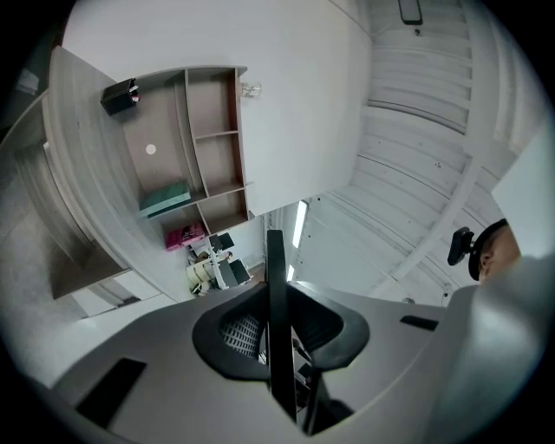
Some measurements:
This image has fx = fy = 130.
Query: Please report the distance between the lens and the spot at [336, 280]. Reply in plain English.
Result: It's roughly 2.67m from the lens.
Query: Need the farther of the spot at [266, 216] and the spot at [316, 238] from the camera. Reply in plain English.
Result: I'd go with the spot at [266, 216].
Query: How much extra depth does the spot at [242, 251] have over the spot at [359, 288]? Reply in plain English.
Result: The spot at [242, 251] sits 2.87m further back.
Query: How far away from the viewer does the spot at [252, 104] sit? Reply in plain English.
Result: 0.57m or so.
